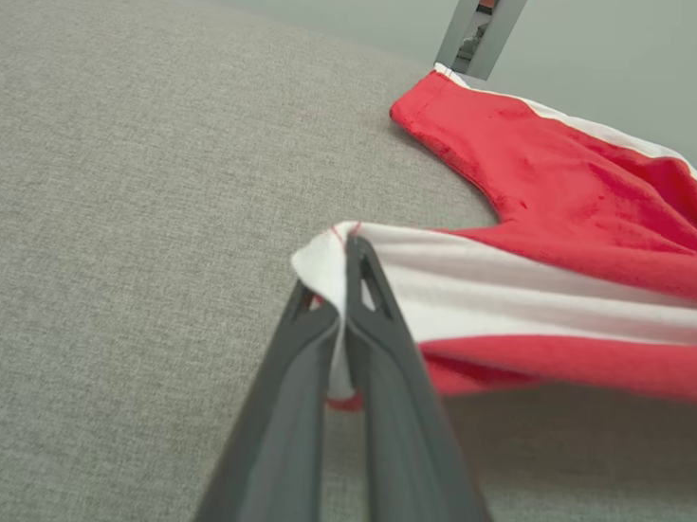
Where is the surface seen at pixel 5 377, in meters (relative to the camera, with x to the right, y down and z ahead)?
(-0.116, 0.040, 0.151)

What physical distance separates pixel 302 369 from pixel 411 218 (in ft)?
0.621

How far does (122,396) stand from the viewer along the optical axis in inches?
6.26

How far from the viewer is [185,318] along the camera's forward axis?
0.591 ft

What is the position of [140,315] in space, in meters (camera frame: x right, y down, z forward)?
(-0.080, 0.021, 0.176)

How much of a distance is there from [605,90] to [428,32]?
1.093 feet

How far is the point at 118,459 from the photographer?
149mm

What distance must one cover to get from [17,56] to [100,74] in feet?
0.174

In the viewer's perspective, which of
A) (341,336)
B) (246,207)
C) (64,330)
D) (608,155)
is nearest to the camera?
(341,336)

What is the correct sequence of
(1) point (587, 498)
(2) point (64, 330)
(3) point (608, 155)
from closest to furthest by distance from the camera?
(2) point (64, 330) < (1) point (587, 498) < (3) point (608, 155)

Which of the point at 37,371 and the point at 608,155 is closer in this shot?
the point at 37,371

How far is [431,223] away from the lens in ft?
0.830

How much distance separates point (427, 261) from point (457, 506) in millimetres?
69

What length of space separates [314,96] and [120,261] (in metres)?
0.189

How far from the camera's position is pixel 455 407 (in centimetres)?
18.6

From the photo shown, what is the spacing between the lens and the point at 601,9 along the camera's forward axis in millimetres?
705

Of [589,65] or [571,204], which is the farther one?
[589,65]

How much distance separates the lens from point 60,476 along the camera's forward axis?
14.2cm

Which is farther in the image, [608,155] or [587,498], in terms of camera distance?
[608,155]

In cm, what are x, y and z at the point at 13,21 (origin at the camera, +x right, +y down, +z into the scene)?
(-23.1, -16.5, 29.0)

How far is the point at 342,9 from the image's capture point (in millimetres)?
706

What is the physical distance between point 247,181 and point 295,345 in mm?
176

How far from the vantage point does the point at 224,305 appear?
0.617 ft
